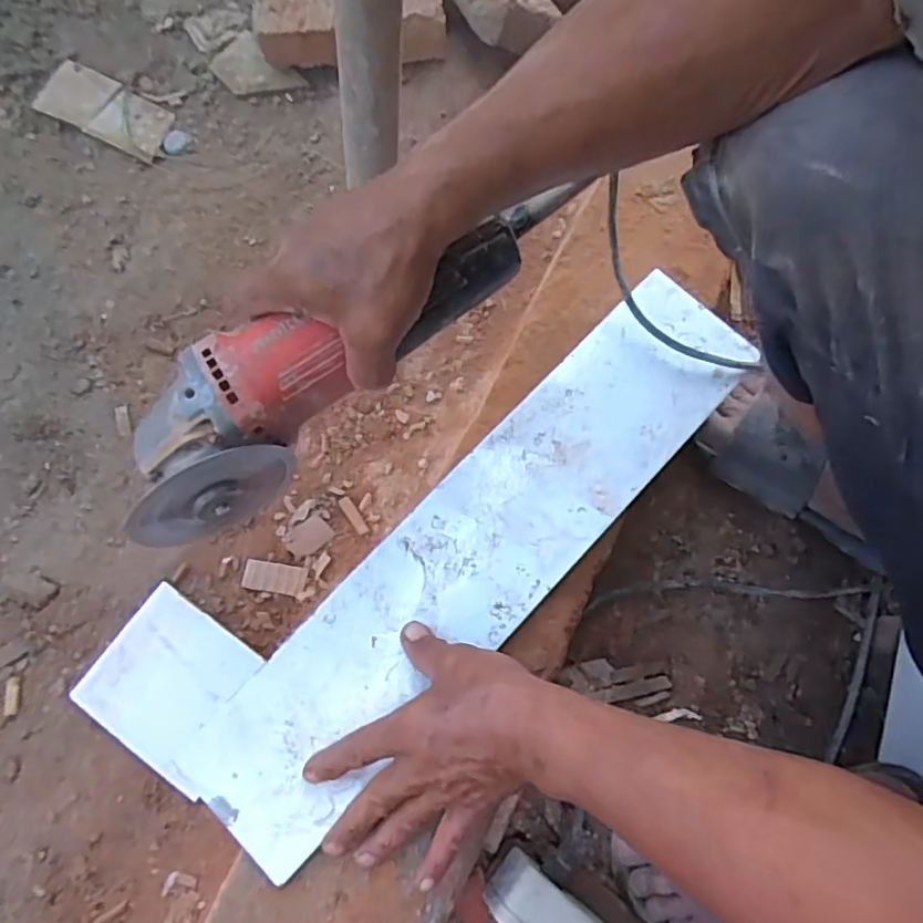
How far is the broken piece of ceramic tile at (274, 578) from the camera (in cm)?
53.9
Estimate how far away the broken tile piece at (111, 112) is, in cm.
66.5
